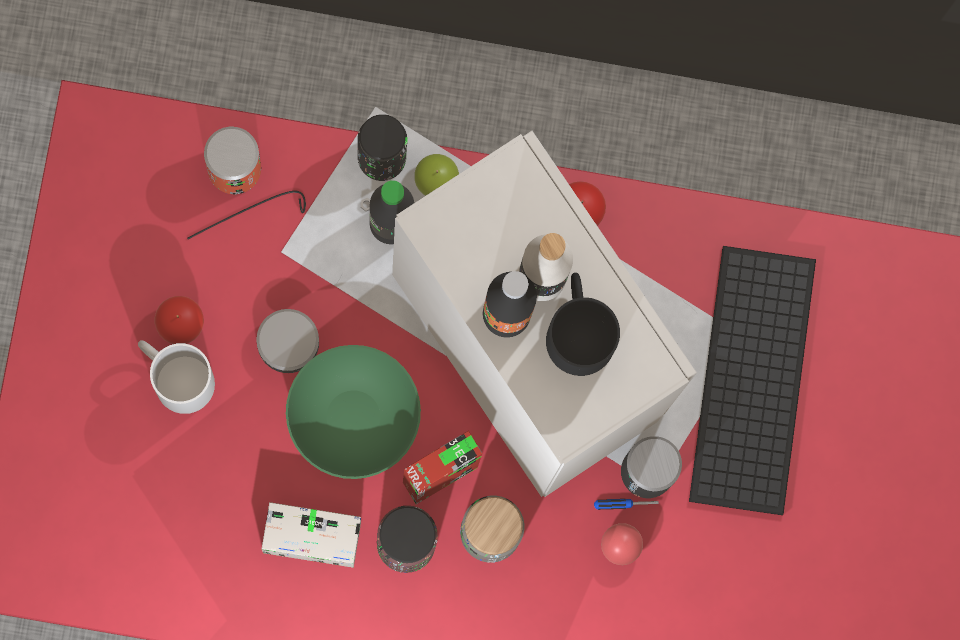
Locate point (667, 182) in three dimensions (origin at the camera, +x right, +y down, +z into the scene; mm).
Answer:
(309, -227, 5244)

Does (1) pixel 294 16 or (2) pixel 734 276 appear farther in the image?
(1) pixel 294 16

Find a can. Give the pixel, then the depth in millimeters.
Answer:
(651, 467), 4248 millimeters

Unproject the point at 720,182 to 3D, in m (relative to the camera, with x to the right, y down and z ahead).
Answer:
(0.397, -0.227, 5.247)

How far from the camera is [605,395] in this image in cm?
393.4

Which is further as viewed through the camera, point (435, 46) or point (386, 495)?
point (435, 46)

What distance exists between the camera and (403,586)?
4.33 metres

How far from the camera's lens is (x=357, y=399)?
14.292 ft

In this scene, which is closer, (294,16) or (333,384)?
(333,384)

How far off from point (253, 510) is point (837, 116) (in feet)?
4.70

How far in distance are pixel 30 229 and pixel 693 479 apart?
1.38m

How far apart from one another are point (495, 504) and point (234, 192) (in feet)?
1.88

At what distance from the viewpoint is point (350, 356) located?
14.202 ft

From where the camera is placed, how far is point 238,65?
5.25m

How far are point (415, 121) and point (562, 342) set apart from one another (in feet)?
4.49

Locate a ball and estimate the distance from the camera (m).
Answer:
[622, 544], 4.287 m

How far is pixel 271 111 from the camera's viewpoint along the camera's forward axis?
5238mm

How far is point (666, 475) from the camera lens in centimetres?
424.8

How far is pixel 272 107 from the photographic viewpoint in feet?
17.19
